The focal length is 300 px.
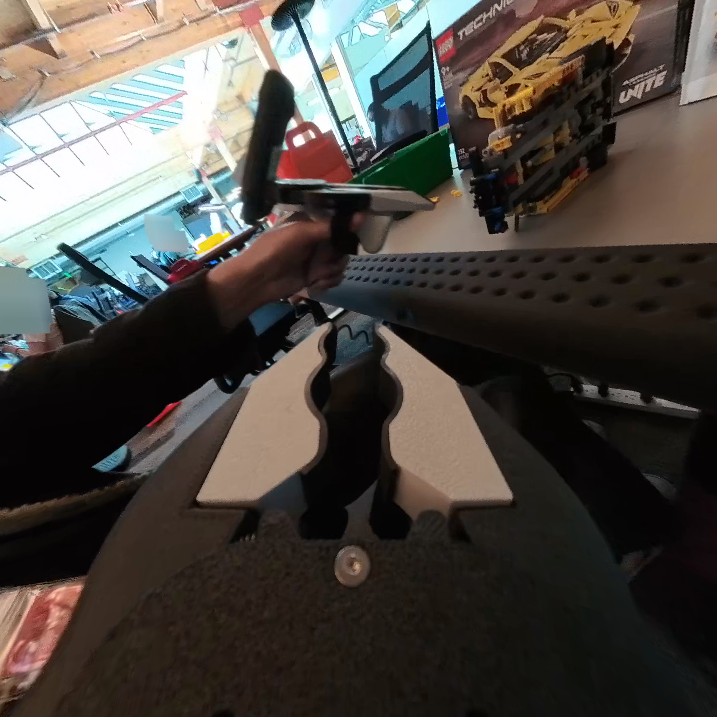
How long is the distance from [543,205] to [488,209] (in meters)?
0.089

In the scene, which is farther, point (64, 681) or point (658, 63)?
point (658, 63)

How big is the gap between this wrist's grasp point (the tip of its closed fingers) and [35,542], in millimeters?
254

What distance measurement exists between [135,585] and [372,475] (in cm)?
27.0

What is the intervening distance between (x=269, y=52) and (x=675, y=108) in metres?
6.174

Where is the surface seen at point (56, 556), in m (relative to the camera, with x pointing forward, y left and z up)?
(0.199, 0.199, -0.131)

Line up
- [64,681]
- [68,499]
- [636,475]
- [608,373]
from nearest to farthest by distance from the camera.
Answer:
[64,681] → [608,373] → [636,475] → [68,499]

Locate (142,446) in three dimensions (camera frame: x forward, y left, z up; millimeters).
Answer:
(2068, 1488, -605)

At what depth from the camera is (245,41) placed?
4786 mm

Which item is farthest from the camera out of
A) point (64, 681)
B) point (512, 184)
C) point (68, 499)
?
point (512, 184)

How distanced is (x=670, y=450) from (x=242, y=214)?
3.325 ft

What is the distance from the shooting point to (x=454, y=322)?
0.795 ft

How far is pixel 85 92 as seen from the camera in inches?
148.88

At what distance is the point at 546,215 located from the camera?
34.5 cm

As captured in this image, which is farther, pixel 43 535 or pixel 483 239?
pixel 483 239

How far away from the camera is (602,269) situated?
0.642ft

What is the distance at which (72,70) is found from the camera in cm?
364.1

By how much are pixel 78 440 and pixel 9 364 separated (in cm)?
373.9

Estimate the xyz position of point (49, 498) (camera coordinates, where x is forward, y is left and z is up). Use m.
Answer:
(0.268, 0.276, -0.125)

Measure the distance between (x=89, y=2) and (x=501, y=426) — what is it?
6134 mm

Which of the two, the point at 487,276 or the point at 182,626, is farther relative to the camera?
the point at 487,276

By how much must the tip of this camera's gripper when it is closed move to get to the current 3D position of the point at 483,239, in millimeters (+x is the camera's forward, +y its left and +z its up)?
(219, -155, 131)

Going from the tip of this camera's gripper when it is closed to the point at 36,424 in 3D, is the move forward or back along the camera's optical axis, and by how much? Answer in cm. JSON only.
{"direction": "forward", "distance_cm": 12.7}

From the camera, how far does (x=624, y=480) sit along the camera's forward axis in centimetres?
19.3

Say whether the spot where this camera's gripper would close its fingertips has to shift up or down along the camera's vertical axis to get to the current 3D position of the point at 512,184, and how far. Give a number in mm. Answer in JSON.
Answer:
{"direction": "up", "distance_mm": 163}

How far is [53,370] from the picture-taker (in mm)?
290

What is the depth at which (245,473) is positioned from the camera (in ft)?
0.226
